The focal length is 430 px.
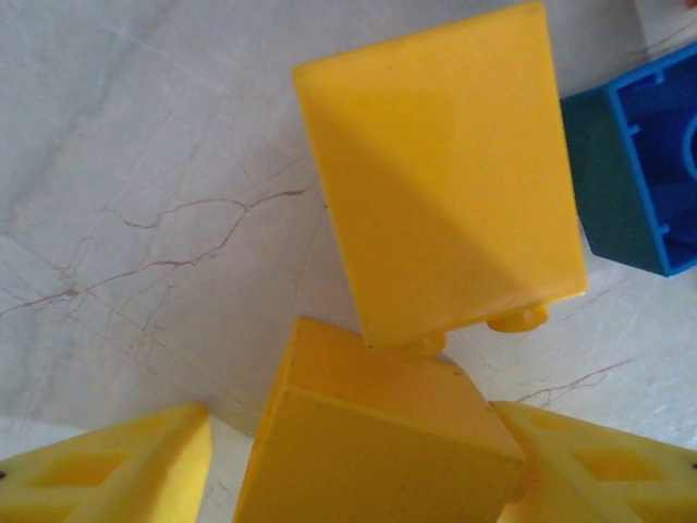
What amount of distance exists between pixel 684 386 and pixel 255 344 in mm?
97

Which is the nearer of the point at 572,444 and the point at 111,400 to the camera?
the point at 572,444

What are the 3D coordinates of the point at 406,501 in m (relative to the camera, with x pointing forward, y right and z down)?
(0.060, 0.009, 0.034)

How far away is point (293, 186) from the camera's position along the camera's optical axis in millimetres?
85

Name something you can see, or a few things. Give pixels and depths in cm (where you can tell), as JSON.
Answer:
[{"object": "blue brick", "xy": [643, 174]}, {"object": "yellow brick", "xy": [381, 436], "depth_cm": 5.8}]

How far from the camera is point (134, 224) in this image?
8.5cm

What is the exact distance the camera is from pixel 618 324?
0.304 feet

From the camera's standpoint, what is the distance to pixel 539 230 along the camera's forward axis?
0.055m

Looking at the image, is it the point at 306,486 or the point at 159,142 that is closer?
the point at 306,486

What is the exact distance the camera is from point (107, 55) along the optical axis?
0.259 ft

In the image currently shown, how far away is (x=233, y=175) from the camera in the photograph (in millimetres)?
84

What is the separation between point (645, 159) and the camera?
7.0 centimetres

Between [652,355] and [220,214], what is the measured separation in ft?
0.325

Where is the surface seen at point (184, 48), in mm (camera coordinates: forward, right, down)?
(79, -29, -40)

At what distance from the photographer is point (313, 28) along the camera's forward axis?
79 millimetres

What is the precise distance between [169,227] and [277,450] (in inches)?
1.95
